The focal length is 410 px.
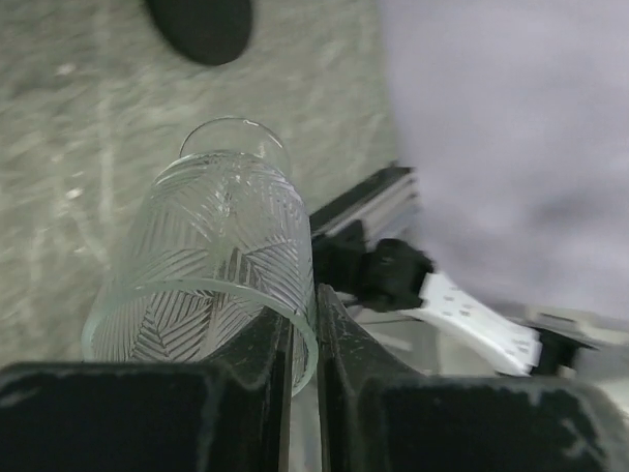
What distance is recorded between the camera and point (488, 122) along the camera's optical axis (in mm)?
637

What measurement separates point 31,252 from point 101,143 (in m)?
0.101

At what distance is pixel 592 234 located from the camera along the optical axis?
62.7 cm

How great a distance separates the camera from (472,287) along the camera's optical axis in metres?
0.806

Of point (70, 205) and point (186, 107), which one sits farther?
point (186, 107)

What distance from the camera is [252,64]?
0.445m

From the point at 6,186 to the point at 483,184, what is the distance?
651 mm

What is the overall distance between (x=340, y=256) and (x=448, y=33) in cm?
37.9

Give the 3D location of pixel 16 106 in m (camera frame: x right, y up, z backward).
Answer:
(-0.212, 0.092, -0.283)

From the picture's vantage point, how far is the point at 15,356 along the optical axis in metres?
0.300

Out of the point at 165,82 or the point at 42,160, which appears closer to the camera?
the point at 42,160

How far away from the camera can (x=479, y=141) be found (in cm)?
65.9

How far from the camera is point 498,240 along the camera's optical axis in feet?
2.373

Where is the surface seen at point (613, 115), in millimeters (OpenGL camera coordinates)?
(400, 161, -540)

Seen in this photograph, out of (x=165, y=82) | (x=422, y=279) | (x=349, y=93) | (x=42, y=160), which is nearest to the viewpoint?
(x=42, y=160)

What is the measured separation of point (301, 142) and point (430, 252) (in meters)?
0.425

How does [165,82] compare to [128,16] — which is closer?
[128,16]

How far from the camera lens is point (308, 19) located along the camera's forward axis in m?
0.504

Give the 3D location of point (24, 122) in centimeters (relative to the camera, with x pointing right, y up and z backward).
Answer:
(-20.9, 8.2, -28.8)

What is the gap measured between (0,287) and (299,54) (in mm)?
395

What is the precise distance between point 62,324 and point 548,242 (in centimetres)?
69.2

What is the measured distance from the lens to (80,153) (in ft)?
1.047

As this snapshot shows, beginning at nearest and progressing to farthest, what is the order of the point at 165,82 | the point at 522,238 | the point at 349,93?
the point at 165,82 < the point at 349,93 < the point at 522,238
